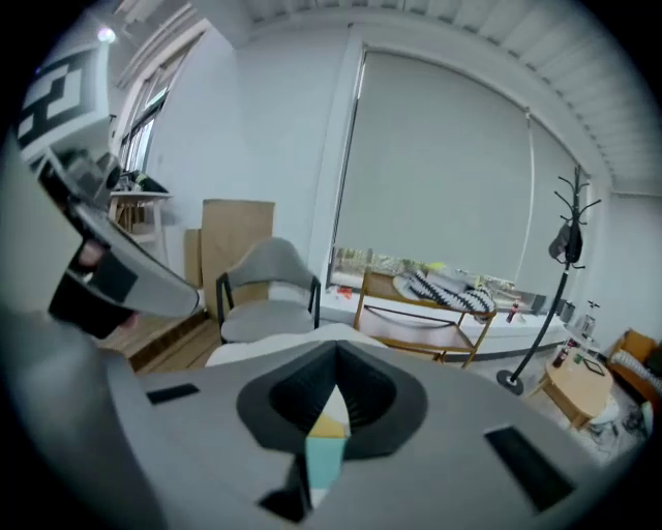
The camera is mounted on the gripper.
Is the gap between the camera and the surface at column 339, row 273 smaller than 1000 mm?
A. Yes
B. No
B
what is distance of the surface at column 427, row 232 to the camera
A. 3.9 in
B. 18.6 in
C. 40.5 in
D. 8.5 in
C
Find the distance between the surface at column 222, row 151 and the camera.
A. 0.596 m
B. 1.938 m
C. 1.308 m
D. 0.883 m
D
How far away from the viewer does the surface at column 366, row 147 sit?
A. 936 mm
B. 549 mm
A
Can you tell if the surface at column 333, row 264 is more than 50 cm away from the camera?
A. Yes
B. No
A
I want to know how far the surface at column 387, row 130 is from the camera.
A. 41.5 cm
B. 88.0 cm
B
